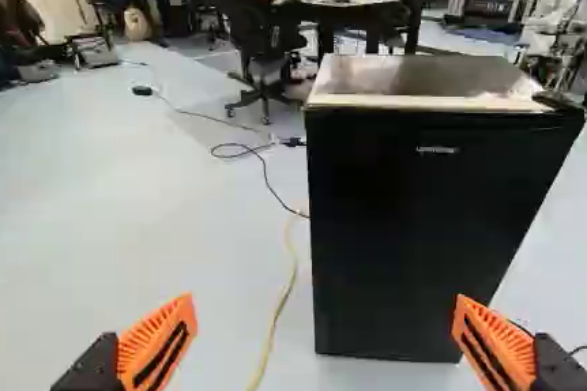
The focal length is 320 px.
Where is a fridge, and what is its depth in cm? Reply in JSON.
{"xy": [420, 235], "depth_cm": 69.5}
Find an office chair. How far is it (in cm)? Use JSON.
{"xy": [259, 8], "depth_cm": 196.6}
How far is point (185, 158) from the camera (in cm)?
206.8
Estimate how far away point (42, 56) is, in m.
3.70
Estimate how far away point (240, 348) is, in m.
1.06
